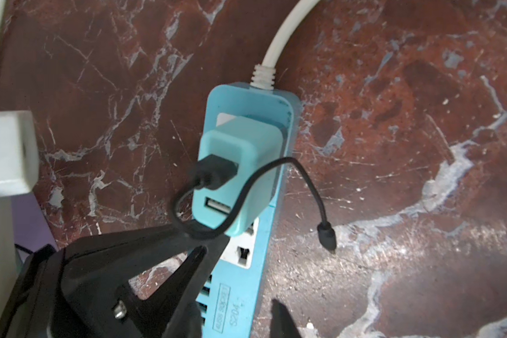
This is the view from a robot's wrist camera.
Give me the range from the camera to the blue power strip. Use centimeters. 18.9
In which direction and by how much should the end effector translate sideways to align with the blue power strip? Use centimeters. left 0.5
